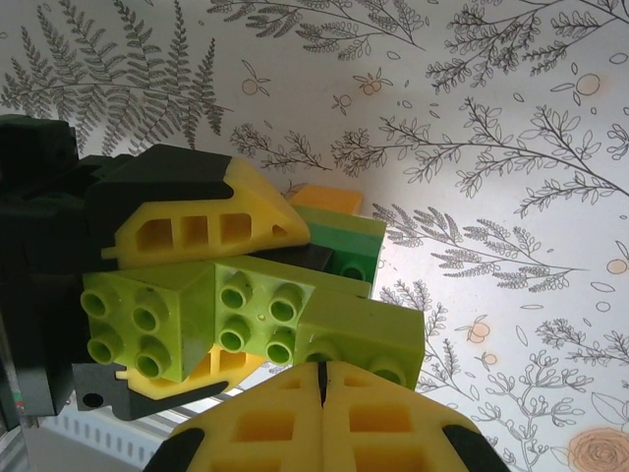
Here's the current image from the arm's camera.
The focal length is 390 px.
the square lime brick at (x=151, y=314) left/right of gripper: Left.
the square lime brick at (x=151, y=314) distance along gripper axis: 19 mm.
